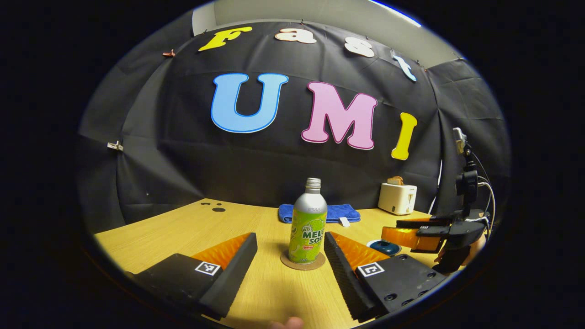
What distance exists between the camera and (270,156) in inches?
22.83

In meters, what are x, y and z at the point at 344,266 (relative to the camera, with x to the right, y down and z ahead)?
(0.037, 0.080, 0.076)

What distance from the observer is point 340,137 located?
0.580 metres

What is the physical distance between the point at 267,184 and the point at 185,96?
63.1 centimetres

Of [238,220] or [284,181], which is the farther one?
[284,181]

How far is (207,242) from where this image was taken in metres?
0.261

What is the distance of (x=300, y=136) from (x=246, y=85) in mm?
356

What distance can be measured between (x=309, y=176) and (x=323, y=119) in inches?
11.02

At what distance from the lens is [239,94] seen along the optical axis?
0.521 metres

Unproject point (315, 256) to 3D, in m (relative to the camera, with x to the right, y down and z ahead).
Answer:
(0.045, 0.191, 0.226)

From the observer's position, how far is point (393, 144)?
2.018 feet

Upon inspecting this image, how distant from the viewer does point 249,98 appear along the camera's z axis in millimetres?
528

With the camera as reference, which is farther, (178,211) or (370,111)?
(370,111)

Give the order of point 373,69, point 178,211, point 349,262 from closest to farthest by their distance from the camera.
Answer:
1. point 349,262
2. point 178,211
3. point 373,69

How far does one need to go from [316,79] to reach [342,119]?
0.242m

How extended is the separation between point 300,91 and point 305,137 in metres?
0.238

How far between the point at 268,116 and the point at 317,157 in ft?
0.914

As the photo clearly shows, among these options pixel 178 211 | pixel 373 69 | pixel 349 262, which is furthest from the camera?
pixel 373 69

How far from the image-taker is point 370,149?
2.003ft

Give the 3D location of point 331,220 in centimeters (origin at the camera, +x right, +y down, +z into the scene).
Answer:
(14.8, 22.8, 49.6)

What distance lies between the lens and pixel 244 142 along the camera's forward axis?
56.2 cm

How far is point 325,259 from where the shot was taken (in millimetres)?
241

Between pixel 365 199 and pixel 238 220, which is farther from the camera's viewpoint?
pixel 365 199
